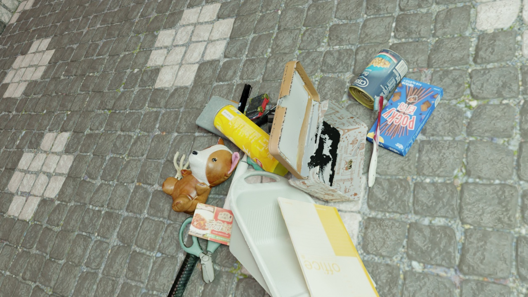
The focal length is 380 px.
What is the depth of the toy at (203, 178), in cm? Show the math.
Edge pixels: (228, 147), (171, 208)
Real size ~ 20.0 cm
Apparent size = sqrt((228 - 171)**2 + (208 - 147)**2) = 83 px
Depth = focal length * real size / apparent size = 380 * 20.0 / 83 = 91.6 cm
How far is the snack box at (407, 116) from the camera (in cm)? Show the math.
Edge pixels: (424, 83), (383, 147)
Real size ~ 15.8 cm
Apparent size = sqrt((424 - 383)**2 + (147 - 83)**2) = 76 px
Depth = focal length * real size / apparent size = 380 * 15.8 / 76 = 79.0 cm
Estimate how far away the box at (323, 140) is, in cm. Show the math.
Edge pixels: (298, 60), (298, 188)
Real size ~ 24.0 cm
Apparent size = 188 - 60 = 128 px
Depth = focal length * real size / apparent size = 380 * 24.0 / 128 = 71.2 cm
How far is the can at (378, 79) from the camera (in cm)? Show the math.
Edge pixels: (401, 56), (361, 103)
Real size ~ 13.4 cm
Apparent size = sqrt((401 - 361)**2 + (103 - 56)**2) = 62 px
Depth = focal length * real size / apparent size = 380 * 13.4 / 62 = 82.1 cm
